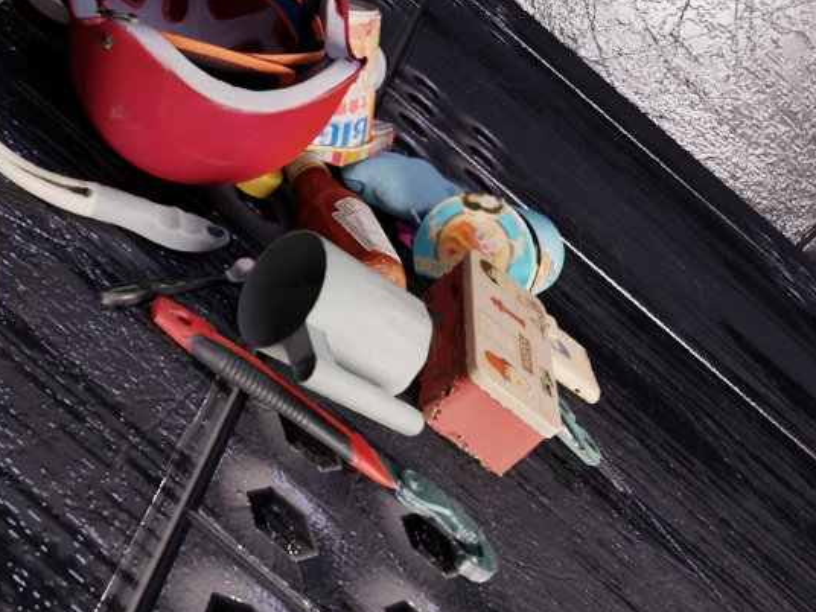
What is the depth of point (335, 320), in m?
0.858
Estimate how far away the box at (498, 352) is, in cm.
105.6
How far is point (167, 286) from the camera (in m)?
0.880
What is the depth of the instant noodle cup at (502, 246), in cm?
122.6
